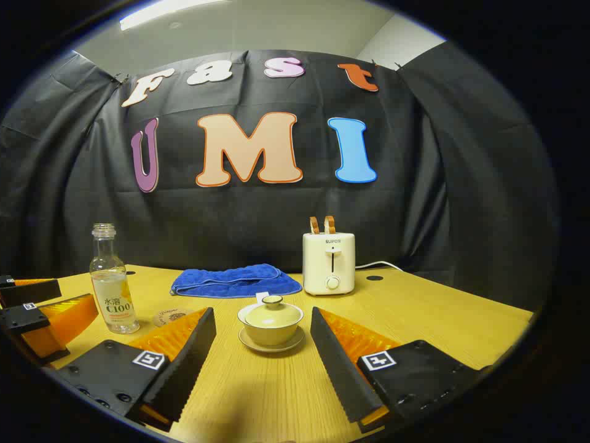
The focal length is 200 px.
Question: Which one is farther, camera-wise: the spot at (209, 104) or the white toaster at (329, 263)?
Answer: The spot at (209, 104)

Question: Which one is farther, camera-wise: the folded blue cloth at (236, 280) or the bottle at (112, 283)?
Answer: The folded blue cloth

Question: Which one is farther, camera-wise: the lidded yellow teacup at (270, 322) or the spot at (311, 226)?
Answer: The spot at (311, 226)

Question: Which one is farther, camera-wise: the spot at (211, 133) or the spot at (247, 293)?
Answer: The spot at (211, 133)

Question: What's the spatial distance between the folded blue cloth at (236, 280) and the white toaster at (329, 263)?
Answer: Roughly 26 centimeters

